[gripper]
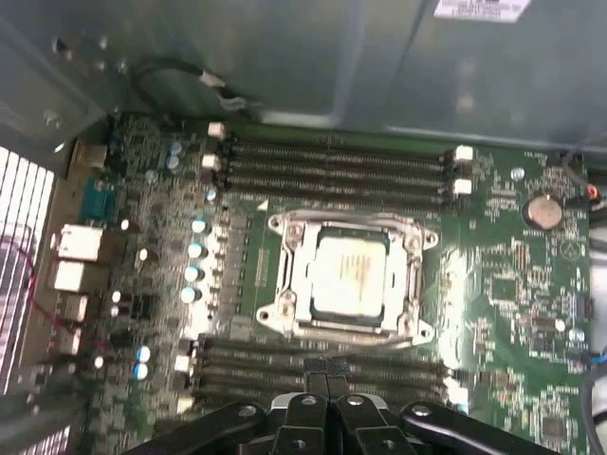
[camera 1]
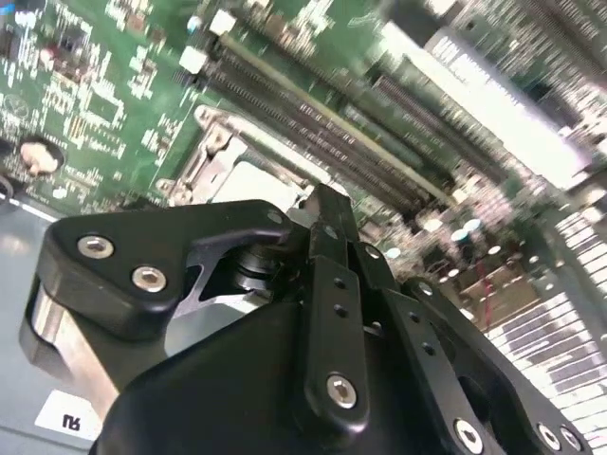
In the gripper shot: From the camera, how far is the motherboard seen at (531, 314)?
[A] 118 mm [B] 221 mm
[B] 221 mm
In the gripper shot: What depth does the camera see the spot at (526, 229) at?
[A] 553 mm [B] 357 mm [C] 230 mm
[C] 230 mm
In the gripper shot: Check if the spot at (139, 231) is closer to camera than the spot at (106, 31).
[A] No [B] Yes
[A] No
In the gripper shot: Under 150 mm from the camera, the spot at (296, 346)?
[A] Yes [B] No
[B] No
